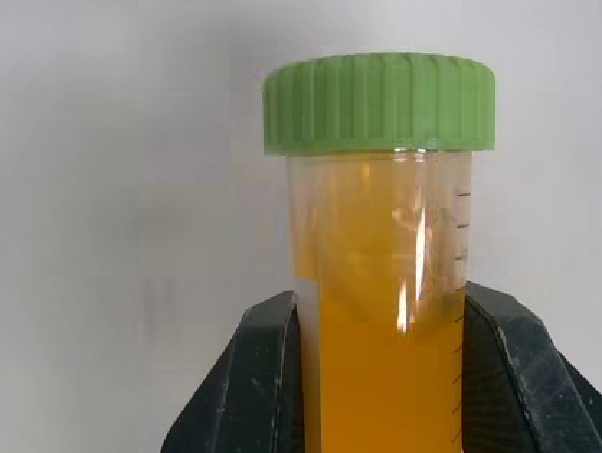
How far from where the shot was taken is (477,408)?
76 millimetres

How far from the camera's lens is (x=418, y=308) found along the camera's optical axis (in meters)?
0.076

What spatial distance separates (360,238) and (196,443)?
1.27 inches

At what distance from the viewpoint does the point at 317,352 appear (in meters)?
0.079

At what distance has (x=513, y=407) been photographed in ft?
0.207

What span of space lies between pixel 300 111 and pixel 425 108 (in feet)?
0.053

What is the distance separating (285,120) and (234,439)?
4.1 cm

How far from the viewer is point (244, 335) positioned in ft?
0.254

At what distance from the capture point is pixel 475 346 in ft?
0.254

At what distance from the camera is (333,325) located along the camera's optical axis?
0.255 ft

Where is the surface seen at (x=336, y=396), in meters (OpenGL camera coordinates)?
(0.005, -0.024, -0.078)

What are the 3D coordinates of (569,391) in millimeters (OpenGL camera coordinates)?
(31, -19, -64)

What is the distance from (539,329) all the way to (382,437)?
26 millimetres

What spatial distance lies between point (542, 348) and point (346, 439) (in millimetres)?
29

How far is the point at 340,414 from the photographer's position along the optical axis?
78 millimetres

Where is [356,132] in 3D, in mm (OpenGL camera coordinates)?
(7, 12, -73)

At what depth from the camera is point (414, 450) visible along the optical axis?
0.252 feet

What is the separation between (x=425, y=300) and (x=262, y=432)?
0.092 feet
